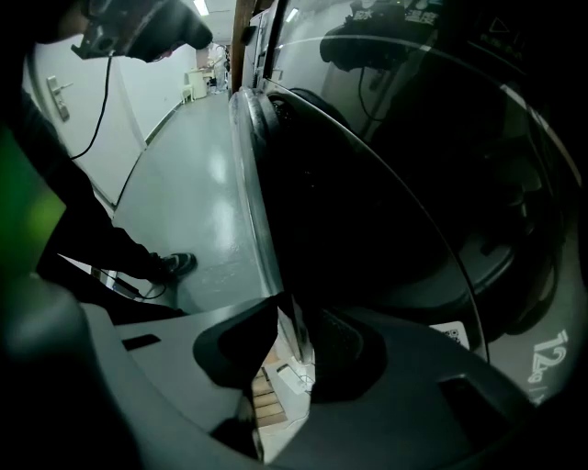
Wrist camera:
(1) Looking at this photo, what's the depth of the point at column 197, row 240?
A: 988 mm
B: 626 mm
Solution: B
(2) Report the depth value at the point at column 230, row 280.
A: 583 mm
B: 1020 mm
C: 1787 mm
Solution: A
(3) Tell me how far into the scene the point at column 179, row 272 sits, measured from the camera.
A: 875 mm
B: 382 mm
C: 1325 mm
D: 578 mm
Solution: D
